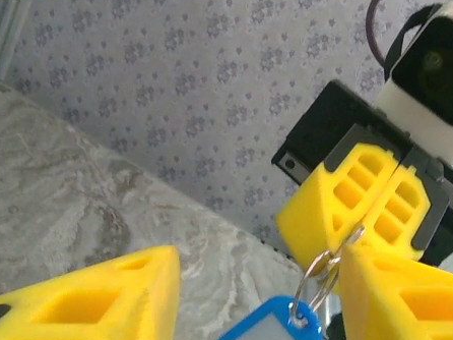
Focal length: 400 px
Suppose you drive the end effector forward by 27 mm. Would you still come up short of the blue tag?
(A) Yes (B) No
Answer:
B
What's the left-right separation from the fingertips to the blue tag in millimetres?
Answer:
Right: 3 mm.
